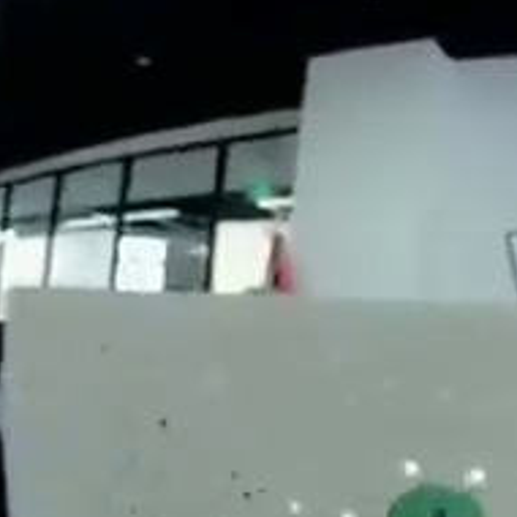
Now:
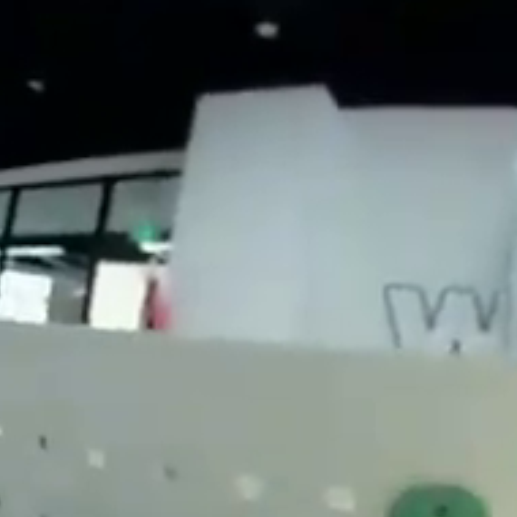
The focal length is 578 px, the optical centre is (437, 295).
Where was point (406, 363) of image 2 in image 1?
out of view
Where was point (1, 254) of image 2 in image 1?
[117, 221]
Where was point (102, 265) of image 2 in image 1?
[222, 224]
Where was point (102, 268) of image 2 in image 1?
[222, 227]
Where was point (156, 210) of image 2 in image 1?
[275, 168]
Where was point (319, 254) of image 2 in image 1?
[439, 204]
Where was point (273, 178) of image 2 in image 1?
[389, 133]
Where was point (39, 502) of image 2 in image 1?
[290, 436]
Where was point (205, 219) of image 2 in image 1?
[322, 177]
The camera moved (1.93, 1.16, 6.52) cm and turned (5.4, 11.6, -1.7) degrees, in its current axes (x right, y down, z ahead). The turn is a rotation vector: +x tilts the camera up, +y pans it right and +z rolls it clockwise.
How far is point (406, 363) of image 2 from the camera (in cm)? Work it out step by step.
In image 1: out of view, so can't triangulate
Depth by eye ≈ 14.3 cm
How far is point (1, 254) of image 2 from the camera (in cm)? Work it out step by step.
In image 1: (117, 221)
Lens distortion: too large to triangulate
Depth by eye ≈ 367.2 cm
